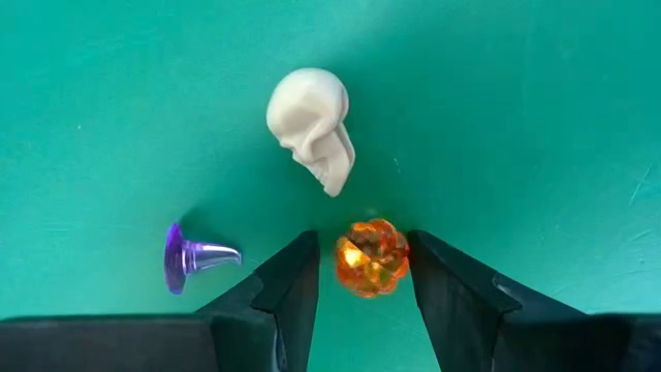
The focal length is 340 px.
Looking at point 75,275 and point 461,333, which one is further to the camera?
point 75,275

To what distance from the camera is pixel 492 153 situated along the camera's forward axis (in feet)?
0.321

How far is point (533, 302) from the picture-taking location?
6.1 centimetres

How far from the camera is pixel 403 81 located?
9.2cm

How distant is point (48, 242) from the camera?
0.105m

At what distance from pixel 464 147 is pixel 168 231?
93mm

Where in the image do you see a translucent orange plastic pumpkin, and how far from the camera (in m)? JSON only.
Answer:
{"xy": [369, 256], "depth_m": 0.101}

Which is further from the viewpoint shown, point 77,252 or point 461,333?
point 77,252

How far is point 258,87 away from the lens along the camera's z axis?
0.302 ft

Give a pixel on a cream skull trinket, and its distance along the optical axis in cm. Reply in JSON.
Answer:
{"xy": [313, 126], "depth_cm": 8.6}

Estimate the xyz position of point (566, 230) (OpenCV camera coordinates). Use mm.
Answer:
(74, 13, 105)

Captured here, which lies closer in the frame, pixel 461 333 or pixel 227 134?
pixel 461 333

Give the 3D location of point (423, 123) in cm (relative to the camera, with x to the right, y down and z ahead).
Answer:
(2.6, -1.9, 9.5)

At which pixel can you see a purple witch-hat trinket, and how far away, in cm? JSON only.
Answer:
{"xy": [191, 256], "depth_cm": 10.4}

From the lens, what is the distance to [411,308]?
0.115 metres

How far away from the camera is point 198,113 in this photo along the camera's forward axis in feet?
0.309

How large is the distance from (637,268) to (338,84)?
114 mm

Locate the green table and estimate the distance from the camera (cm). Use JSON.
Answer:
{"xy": [537, 114], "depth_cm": 9.4}

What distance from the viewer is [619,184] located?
0.100 meters

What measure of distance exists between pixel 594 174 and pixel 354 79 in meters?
0.077

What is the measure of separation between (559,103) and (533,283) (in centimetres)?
5.9
